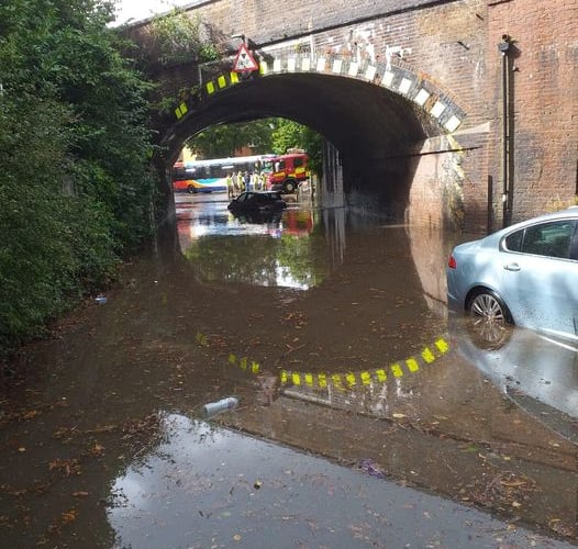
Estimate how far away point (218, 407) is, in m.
5.211
